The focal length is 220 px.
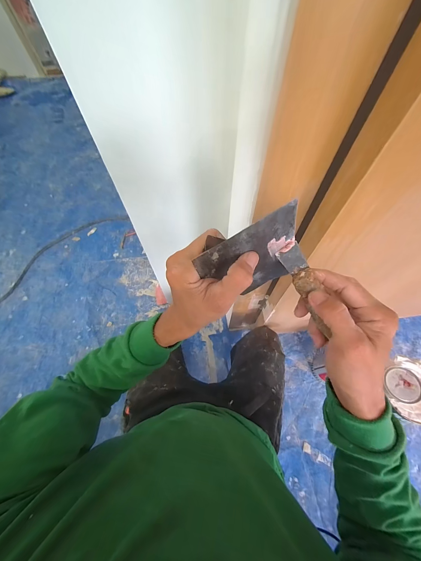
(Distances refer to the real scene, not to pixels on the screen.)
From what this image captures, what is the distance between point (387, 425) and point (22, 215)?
1.709 metres

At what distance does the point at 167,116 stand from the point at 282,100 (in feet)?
0.716

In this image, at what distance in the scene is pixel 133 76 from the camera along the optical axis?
31.2 cm

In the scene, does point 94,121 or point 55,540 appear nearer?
point 55,540

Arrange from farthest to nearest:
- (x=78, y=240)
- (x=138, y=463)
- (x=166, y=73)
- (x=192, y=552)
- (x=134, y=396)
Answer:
(x=78, y=240) > (x=134, y=396) > (x=166, y=73) > (x=138, y=463) > (x=192, y=552)

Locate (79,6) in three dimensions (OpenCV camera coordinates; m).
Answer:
(-0.147, -0.307, 0.247)

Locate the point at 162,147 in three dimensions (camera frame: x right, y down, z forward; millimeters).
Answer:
(-88, -243, 402)

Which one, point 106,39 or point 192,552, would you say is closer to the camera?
point 192,552

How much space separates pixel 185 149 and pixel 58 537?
497mm

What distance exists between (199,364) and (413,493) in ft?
2.252

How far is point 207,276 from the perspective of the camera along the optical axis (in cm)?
21.8

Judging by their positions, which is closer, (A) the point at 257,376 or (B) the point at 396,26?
(B) the point at 396,26

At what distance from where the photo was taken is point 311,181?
1.066 ft

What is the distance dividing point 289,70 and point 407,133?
0.433 feet

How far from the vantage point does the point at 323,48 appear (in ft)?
0.624

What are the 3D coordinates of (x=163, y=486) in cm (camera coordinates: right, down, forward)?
(-5.1, 22.0, 23.5)

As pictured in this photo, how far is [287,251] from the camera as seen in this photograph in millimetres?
221

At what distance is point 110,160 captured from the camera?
1.302 ft

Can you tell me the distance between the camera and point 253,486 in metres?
0.287

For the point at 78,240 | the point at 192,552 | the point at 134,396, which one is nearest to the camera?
the point at 192,552

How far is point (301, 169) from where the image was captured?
0.977 ft

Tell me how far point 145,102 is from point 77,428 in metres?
0.452

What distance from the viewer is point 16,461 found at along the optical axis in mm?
199
